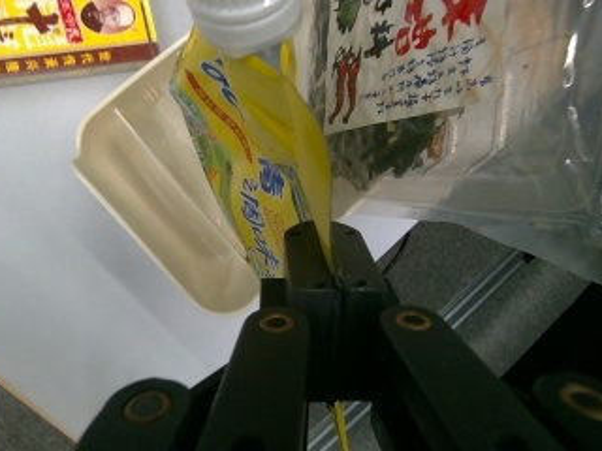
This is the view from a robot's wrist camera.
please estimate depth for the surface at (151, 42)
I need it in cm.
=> 26.6
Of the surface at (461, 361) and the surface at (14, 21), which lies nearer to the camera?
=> surface at (461, 361)
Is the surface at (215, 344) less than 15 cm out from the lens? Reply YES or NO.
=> NO
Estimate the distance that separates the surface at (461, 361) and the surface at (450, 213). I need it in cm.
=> 11.4
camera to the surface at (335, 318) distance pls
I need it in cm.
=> 8.3
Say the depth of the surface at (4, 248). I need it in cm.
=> 27.5
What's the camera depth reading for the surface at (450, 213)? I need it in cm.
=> 16.8
